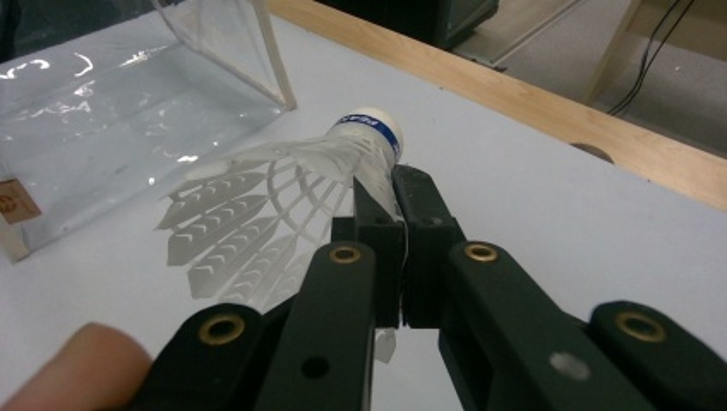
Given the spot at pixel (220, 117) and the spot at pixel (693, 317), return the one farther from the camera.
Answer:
The spot at pixel (220, 117).
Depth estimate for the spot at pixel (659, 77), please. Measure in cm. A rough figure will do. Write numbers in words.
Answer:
One hundred sixty-six centimetres.
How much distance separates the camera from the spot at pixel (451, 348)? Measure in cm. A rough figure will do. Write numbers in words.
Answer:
Eight centimetres.
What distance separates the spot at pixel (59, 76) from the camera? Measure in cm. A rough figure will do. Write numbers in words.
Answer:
Forty centimetres.
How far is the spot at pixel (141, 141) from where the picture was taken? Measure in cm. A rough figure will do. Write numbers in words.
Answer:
Thirty-four centimetres.
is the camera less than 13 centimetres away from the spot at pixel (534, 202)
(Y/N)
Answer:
N.
